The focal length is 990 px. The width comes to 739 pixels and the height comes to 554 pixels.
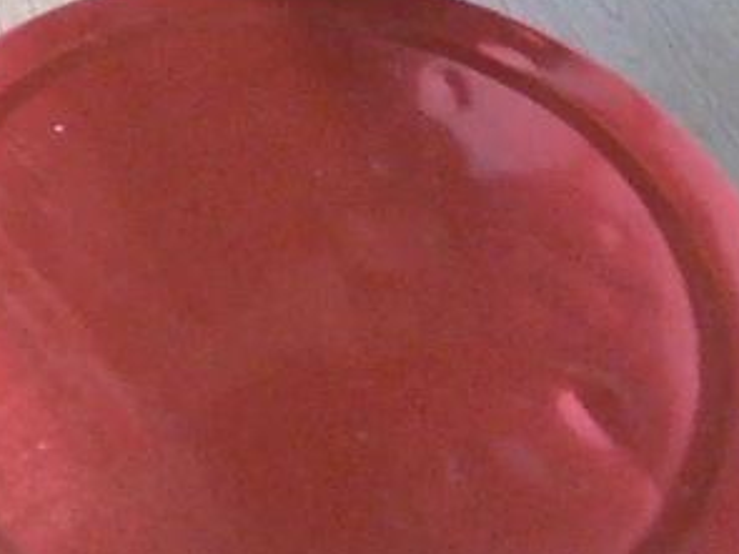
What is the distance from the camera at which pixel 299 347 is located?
0.208ft

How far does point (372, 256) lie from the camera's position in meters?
0.07

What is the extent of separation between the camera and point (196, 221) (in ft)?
0.22

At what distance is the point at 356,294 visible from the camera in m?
0.07

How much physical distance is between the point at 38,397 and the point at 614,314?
3.8 cm

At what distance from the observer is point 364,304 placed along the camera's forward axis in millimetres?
67

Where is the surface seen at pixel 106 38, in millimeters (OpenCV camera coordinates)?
(-19, -18, 71)

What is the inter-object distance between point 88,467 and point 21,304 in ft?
0.04

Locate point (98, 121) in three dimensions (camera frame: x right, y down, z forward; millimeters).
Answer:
(-19, -11, 67)

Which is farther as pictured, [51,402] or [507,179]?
[507,179]

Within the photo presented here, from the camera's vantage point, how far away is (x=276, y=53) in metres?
0.07

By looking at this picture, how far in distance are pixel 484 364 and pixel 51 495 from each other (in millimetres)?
29

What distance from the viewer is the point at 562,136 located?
0.254 feet

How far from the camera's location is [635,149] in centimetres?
7.9

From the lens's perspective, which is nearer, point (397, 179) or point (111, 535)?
point (111, 535)

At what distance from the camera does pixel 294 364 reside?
63mm

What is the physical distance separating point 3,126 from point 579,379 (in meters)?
0.04

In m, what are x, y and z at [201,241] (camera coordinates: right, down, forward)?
(-0.012, -0.002, 0.066)

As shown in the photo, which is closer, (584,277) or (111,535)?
(111,535)
